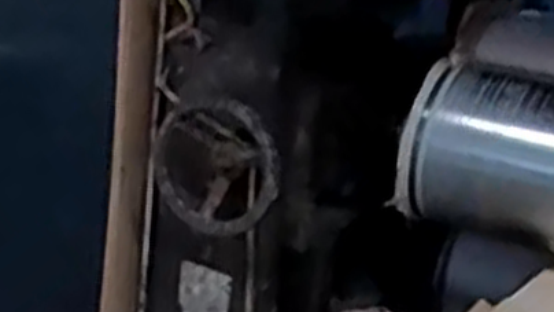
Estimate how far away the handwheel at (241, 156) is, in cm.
124.5
